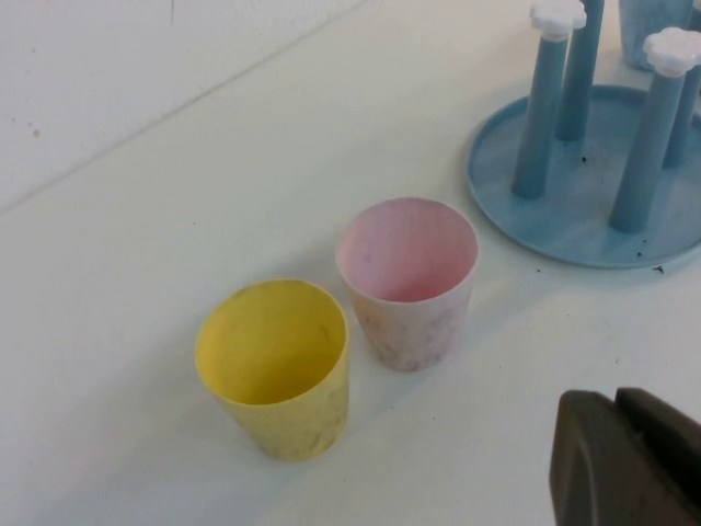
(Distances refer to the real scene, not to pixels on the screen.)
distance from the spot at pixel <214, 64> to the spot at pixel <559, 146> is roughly 32 cm
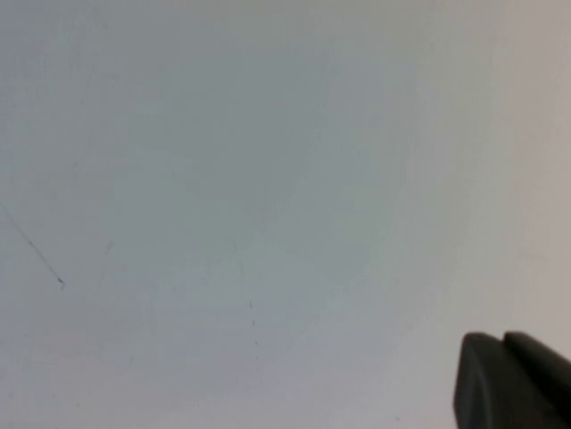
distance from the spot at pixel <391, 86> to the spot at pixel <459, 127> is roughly 5 cm
